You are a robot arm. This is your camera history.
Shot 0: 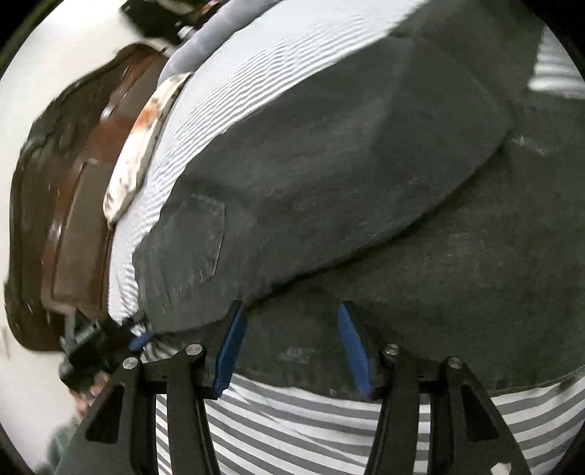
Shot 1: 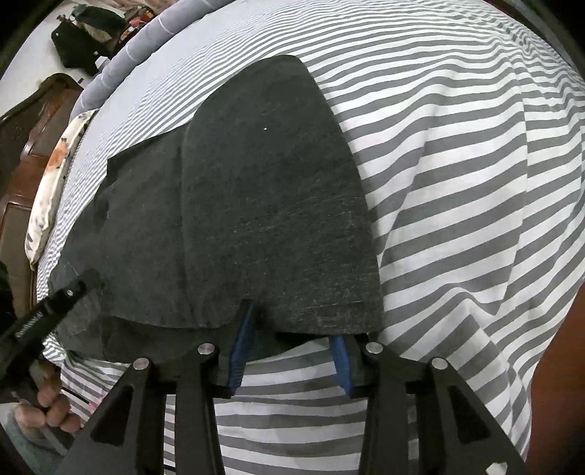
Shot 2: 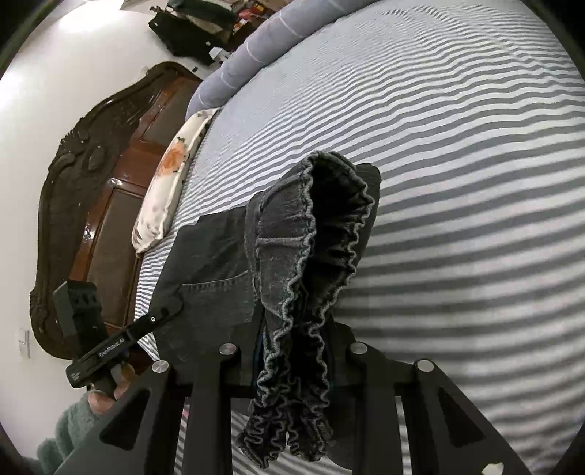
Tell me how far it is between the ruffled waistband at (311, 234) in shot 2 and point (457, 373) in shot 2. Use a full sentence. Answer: The 3D distance between the ruffled waistband at (311, 234) in shot 2 and point (457, 373) in shot 2 comes to 13.3 cm.
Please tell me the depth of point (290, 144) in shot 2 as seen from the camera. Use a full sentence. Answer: The distance between the camera and point (290, 144) in shot 2 comes out to 31.0 cm.
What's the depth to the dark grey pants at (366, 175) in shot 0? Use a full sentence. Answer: The camera sees the dark grey pants at (366, 175) in shot 0 at a depth of 13.1 cm.
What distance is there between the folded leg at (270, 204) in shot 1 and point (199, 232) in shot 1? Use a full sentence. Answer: A string stretched from the folded leg at (270, 204) in shot 1 to point (199, 232) in shot 1 would measure 5.3 cm.
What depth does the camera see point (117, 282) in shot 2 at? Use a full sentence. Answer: The distance from the camera to point (117, 282) in shot 2 is 84.5 cm.
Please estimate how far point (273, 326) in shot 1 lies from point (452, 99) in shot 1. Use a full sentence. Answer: The vector from point (273, 326) in shot 1 to point (452, 99) in shot 1 has a length of 18.5 cm.
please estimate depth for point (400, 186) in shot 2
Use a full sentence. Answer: The range from the camera to point (400, 186) in shot 2 is 16.9 cm.
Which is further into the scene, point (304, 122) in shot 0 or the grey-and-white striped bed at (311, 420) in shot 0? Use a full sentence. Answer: Between the grey-and-white striped bed at (311, 420) in shot 0 and point (304, 122) in shot 0, the one that lies farther from the camera is point (304, 122) in shot 0.
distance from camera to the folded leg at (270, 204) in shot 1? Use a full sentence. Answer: The folded leg at (270, 204) in shot 1 has a depth from the camera of 12.1 cm.
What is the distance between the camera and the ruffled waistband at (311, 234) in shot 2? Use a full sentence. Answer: The estimated depth of the ruffled waistband at (311, 234) in shot 2 from the camera is 7.3 cm.
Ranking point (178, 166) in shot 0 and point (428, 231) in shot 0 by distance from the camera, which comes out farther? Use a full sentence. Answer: Given point (178, 166) in shot 0 and point (428, 231) in shot 0, the farther one from the lens is point (178, 166) in shot 0.
